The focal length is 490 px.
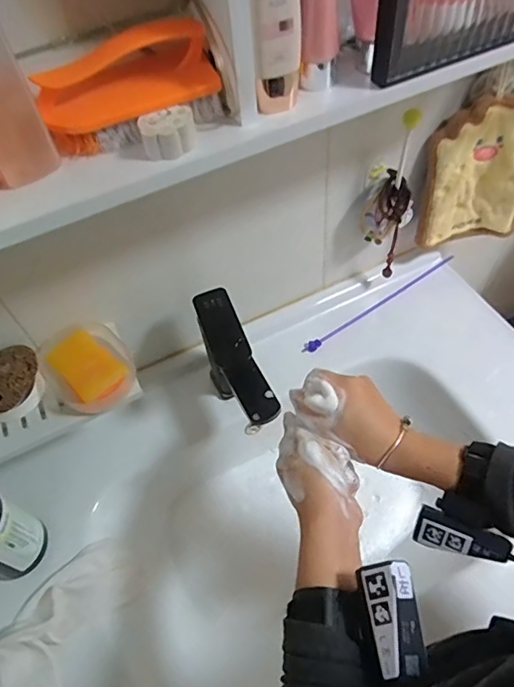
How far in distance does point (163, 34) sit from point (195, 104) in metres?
0.052

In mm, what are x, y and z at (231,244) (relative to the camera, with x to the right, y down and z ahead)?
(-36, -140, 699)

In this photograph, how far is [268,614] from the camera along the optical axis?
2.032ft

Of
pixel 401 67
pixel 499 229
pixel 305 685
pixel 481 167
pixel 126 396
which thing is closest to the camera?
pixel 305 685

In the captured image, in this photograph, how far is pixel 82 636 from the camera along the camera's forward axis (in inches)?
21.29

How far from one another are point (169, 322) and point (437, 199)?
0.404 metres

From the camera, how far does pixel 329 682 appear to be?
1.005ft

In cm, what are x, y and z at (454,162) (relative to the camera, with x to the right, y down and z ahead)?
(25.5, -23.3, 63.7)

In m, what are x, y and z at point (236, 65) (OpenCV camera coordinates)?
(-0.015, -0.202, 0.361)

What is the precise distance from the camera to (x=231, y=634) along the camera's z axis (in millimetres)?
594

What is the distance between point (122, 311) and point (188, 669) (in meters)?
0.431

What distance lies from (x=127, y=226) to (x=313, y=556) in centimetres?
45.9

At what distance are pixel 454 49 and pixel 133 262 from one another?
42.9 centimetres

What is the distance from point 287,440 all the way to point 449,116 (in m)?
0.455

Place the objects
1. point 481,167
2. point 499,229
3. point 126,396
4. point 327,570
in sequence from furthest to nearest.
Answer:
point 499,229, point 481,167, point 126,396, point 327,570

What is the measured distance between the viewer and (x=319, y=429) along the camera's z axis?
1.471ft

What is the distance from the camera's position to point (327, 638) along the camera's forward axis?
32.4cm

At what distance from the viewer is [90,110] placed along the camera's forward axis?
0.373m

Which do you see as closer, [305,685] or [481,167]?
[305,685]

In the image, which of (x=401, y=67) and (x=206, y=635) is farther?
(x=206, y=635)

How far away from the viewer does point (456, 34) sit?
416 mm

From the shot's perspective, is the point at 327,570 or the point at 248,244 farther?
the point at 248,244

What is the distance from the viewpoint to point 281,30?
0.355m
